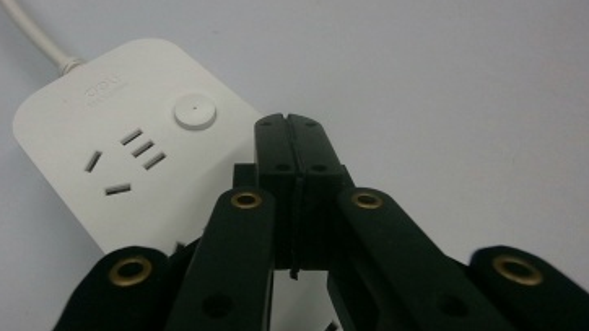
In reality, the round button is 1.4 centimeters wide.
The distance separating the power strip at (111, 97) and the round button at (194, 113) is roughly 3.1 centimeters.
